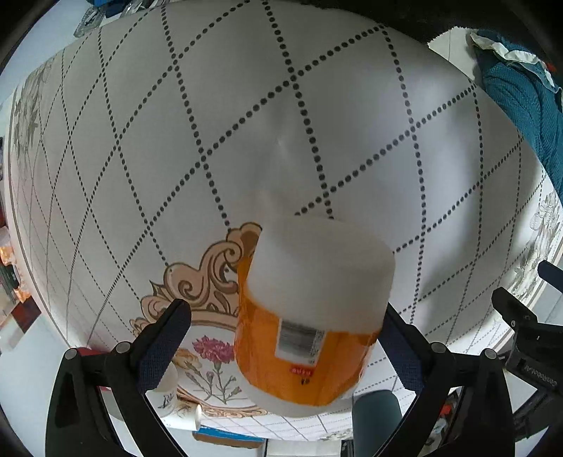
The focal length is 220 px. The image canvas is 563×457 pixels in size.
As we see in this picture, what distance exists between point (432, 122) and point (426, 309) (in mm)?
138

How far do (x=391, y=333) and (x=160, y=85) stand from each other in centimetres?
17.8

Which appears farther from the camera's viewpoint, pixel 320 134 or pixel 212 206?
pixel 212 206

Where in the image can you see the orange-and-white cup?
(310,316)

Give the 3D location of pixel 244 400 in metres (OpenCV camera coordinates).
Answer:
(-0.049, 0.222, 0.232)

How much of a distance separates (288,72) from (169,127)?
72 millimetres

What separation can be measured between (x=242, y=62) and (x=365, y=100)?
6.6 centimetres

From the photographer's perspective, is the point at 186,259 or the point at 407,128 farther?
the point at 186,259

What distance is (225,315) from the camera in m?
0.15

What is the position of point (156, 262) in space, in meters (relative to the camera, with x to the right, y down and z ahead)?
(-0.092, 0.018, 0.141)

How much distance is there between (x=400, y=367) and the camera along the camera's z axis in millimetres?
68

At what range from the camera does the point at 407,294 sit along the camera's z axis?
134mm

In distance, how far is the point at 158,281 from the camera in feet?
0.49

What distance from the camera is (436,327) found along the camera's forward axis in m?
0.15

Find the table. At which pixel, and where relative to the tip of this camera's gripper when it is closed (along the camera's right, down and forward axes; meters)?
[316, 123], offset (0.017, -0.093, -0.034)

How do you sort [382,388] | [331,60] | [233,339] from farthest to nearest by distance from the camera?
[382,388]
[233,339]
[331,60]

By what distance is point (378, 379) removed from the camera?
0.614 feet

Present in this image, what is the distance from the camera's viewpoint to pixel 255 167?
0.11 meters

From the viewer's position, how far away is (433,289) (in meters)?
0.13
